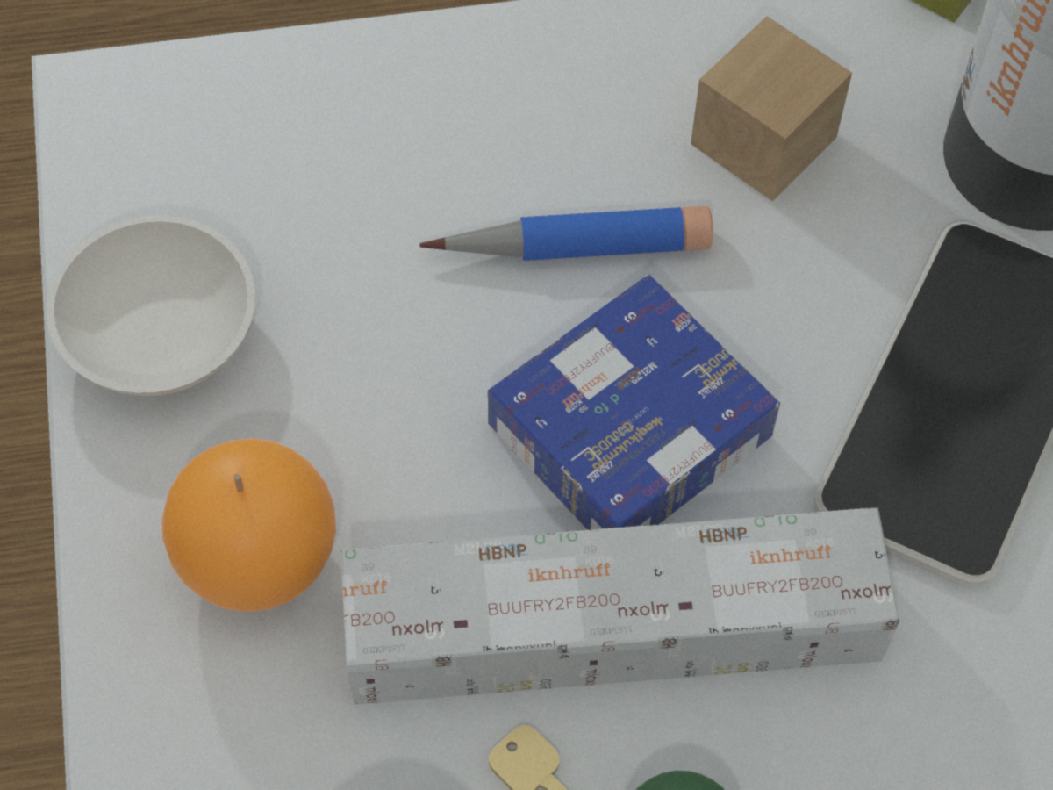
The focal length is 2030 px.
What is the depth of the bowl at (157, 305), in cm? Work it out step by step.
Physical size ≈ 8.1 cm
Endpoints: (46, 305), (254, 305)
Apparent size = 254 - 46 = 208 px
Distance = focal length · physical size / apparent size = 2030 · 8.1 / 208 = 79.1 cm
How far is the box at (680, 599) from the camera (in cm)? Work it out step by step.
Physical size ≈ 19.5 cm
Endpoints: (345, 627), (891, 582)
Apparent size = √((891 - 345)² + (627 - 582)²) = 548 px
Distance = focal length · physical size / apparent size = 2030 · 19.5 / 548 = 72.2 cm
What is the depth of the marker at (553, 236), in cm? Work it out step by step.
Physical size ≈ 11.9 cm
Endpoints: (419, 245), (712, 227)
Apparent size = √((712 - 419)² + (245 - 227)²) = 294 px
Distance = focal length · physical size / apparent size = 2030 · 11.9 / 294 = 82.2 cm
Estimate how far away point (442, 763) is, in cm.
73.2
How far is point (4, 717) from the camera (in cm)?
155.9
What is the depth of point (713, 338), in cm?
78.6
